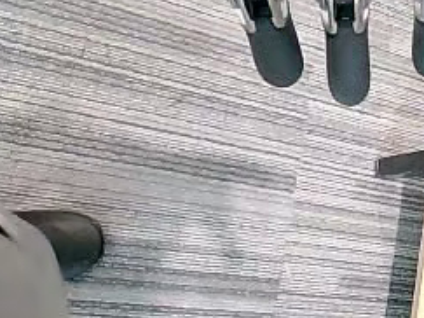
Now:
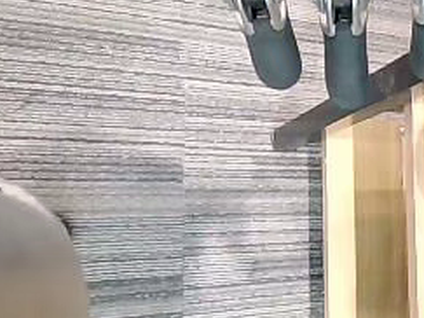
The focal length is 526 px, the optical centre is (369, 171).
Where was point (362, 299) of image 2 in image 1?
out of view
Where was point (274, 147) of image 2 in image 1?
[376, 174]
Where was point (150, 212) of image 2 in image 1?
[262, 216]
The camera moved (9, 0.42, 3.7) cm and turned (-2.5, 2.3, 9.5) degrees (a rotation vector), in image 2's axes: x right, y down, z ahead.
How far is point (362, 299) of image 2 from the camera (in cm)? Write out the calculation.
In image 1: out of view, so can't triangulate
Estimated depth ≈ 53.3 cm
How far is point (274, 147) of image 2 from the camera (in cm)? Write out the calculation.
In image 1: (376, 174)
Lens distortion: small
Corrected for the turn = (376, 174) rotated by (2.5, -2.3, -9.5) degrees = (353, 152)
Shift in x = 353 − 274 = 79 px
Pixels from centre = 353 − 369 = -16 px
Depth = (focal length × move right − pixels from centre × move ahead) ÷ shift = (526 × 9 − (-16) × 3.7) ÷ 79 = (4734 − (-59.2)) ÷ 79 = 4793.2 ÷ 79 = 60.7 cm
